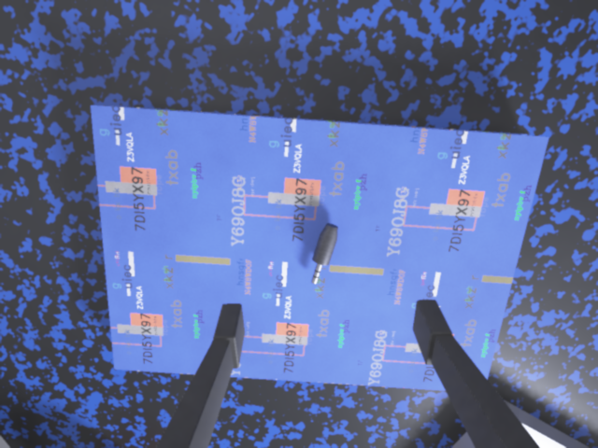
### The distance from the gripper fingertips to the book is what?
7.4 centimetres.

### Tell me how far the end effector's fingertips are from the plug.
5.3 centimetres.

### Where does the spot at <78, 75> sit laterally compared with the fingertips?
13.5 centimetres to the left.

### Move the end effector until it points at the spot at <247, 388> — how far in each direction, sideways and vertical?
4.9 centimetres to the left / 12.1 centimetres down.

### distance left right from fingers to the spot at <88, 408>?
16.7 centimetres to the left.

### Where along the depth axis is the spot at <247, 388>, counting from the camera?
27.3 centimetres.

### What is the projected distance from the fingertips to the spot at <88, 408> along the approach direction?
6.3 centimetres.

